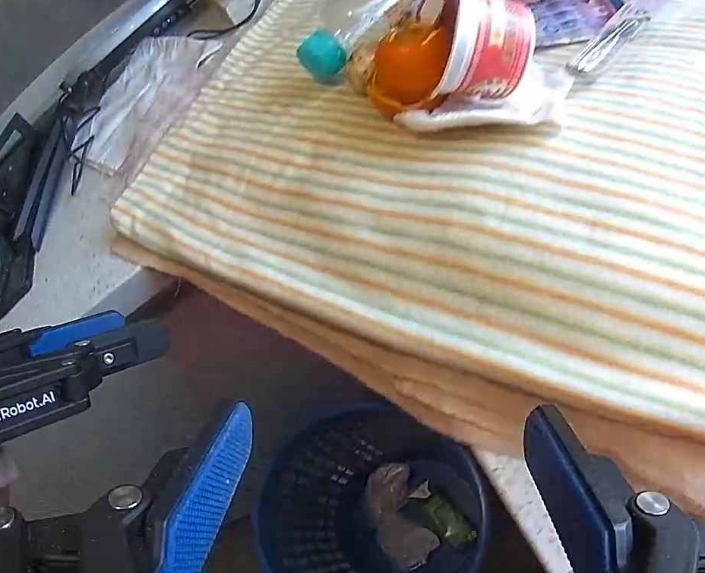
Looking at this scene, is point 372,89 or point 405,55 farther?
point 372,89

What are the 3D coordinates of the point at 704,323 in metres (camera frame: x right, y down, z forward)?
(0.133, 0.015, 0.141)

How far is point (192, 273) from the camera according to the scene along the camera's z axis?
0.307 meters

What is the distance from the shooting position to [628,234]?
170 mm

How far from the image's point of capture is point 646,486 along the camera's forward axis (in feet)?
0.448

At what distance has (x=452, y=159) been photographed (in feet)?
0.759

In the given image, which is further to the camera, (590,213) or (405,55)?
(405,55)

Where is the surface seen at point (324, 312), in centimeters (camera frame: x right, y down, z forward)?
(-1.4, 1.3, 23.7)

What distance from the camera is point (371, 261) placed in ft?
0.761

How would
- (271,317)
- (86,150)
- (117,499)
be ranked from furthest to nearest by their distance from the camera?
(86,150), (271,317), (117,499)

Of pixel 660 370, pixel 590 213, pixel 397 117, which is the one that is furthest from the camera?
pixel 397 117

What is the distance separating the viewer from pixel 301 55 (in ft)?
0.940

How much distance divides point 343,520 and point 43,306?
18.85 inches

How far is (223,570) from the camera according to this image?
38.28 inches

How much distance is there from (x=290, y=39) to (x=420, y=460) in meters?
0.539

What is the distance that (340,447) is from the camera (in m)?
0.555

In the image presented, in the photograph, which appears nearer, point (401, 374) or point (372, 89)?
point (401, 374)

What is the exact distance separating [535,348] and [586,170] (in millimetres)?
90

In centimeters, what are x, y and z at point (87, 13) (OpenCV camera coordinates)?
(-44.7, -44.4, 58.3)

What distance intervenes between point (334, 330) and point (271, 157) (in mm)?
125

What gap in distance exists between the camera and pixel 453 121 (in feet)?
0.737

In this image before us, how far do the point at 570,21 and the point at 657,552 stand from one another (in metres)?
0.318

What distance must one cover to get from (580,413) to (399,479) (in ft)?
1.676
